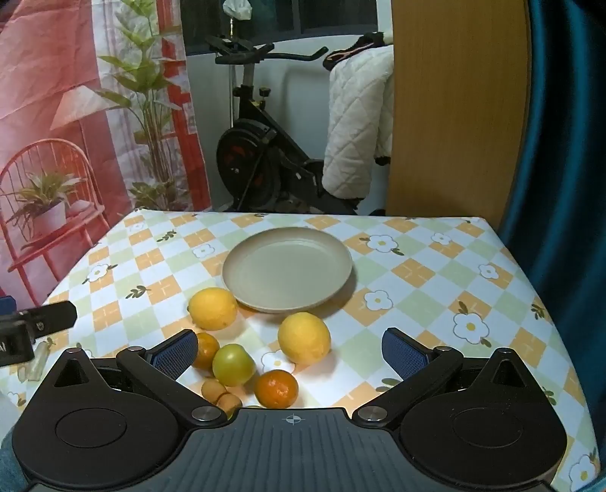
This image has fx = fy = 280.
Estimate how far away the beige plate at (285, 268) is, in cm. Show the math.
Physical size ≈ 19.6 cm
Edge pixels: (222, 275), (352, 263)
Size in pixels = √((352 − 222)² + (275 − 263)²) = 131 px
Depth = focal length × physical size / size in pixels = 280 × 19.6 / 131 = 41.9 cm
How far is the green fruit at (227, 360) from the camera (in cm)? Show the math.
Physical size ≈ 4.5 cm
Edge pixels: (218, 349), (245, 382)
Size in pixels = √((245 − 218)² + (382 − 349)²) = 43 px
Depth = focal length × physical size / size in pixels = 280 × 4.5 / 43 = 29.3 cm
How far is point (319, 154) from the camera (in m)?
1.433
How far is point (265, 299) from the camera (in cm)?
39.9
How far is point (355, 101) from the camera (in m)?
0.708
